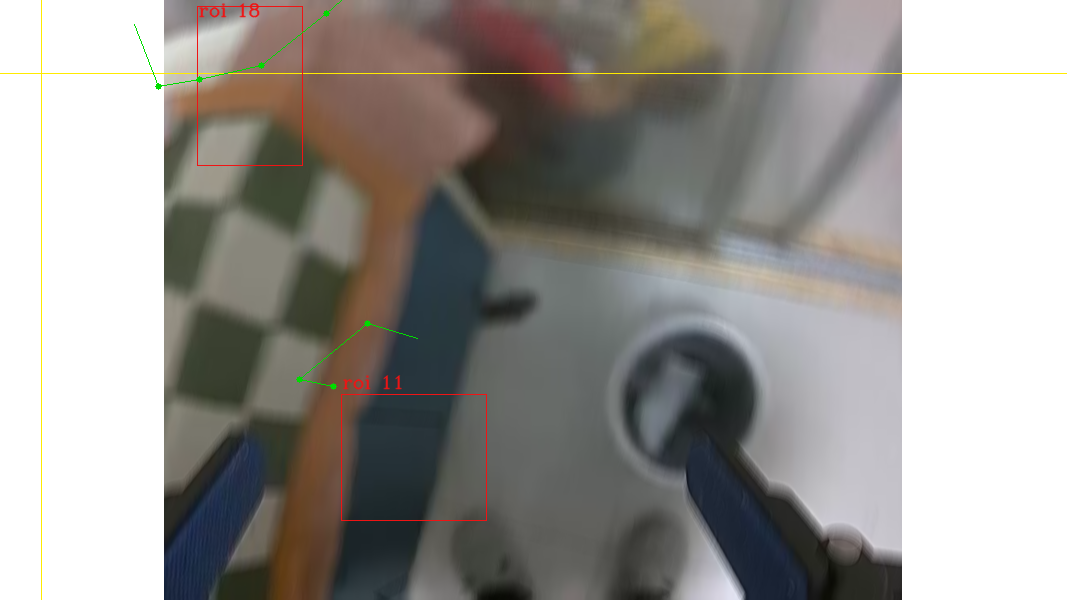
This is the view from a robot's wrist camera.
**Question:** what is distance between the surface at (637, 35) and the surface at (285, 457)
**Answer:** 55.2 cm

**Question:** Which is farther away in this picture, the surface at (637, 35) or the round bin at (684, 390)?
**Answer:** The round bin at (684, 390)

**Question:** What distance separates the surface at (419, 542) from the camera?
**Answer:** 93.3 cm

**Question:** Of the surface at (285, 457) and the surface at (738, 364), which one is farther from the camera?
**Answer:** The surface at (738, 364)

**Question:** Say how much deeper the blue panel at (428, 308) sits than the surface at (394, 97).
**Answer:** 29.4 cm

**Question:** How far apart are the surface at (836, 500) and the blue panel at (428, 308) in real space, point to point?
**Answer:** 88.8 cm

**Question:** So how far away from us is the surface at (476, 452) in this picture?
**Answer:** 99.4 cm

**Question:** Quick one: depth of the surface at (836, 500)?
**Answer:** 84.8 cm

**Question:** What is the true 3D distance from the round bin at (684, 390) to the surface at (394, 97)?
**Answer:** 64.5 cm

